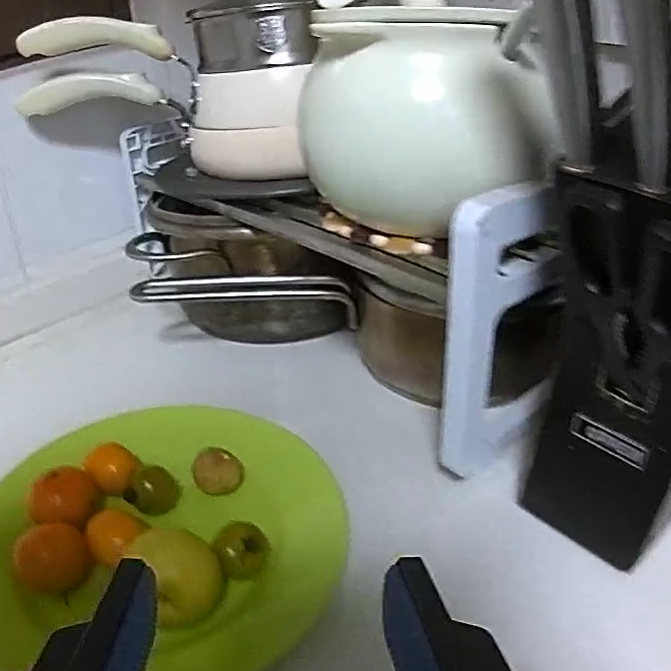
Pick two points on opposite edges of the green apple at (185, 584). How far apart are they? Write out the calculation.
Real span ~ 4.7 cm
Edge pixels: (160, 528), (201, 620)
Span in pixels = sqrt((201 - 160)**2 + (620 - 528)**2) = 101 px
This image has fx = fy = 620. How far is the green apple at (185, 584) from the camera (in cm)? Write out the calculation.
Depth = focal length * real span / span in pixels = 620 * 4.7 / 101 = 28.9 cm
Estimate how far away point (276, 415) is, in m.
0.44
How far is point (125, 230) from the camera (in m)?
0.61
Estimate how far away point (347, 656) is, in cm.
27.5
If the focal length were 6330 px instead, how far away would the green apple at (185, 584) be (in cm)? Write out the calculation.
Depth = focal length * real span / span in pixels = 6330 * 4.7 / 101 = 294.6 cm
